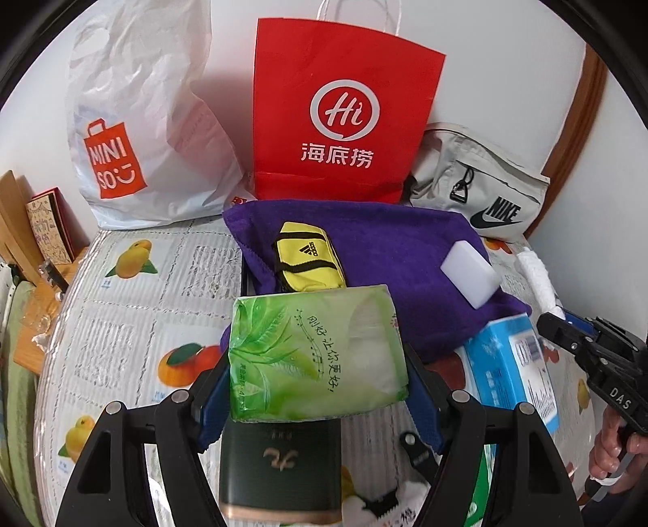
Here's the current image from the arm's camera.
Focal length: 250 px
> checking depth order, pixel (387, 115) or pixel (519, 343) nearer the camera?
Pixel (519, 343).
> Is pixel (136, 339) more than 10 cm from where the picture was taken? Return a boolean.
True
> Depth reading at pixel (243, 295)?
22.4 cm.
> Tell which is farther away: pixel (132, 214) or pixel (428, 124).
Pixel (428, 124).
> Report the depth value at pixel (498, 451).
5.6 cm.
